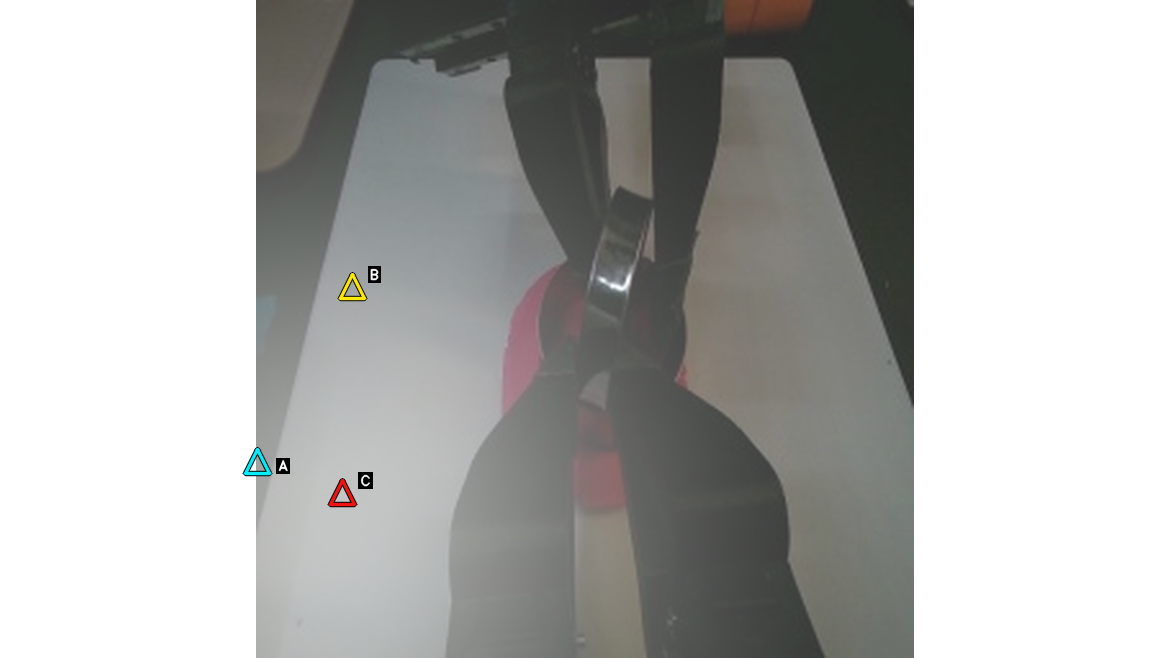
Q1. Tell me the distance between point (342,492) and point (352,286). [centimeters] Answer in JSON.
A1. {"value_cm": 6.9}

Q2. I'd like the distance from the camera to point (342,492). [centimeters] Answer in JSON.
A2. {"value_cm": 15.5}

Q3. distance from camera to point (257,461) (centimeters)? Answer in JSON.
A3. {"value_cm": 16.0}

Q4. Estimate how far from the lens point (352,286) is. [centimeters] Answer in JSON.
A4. {"value_cm": 18.1}

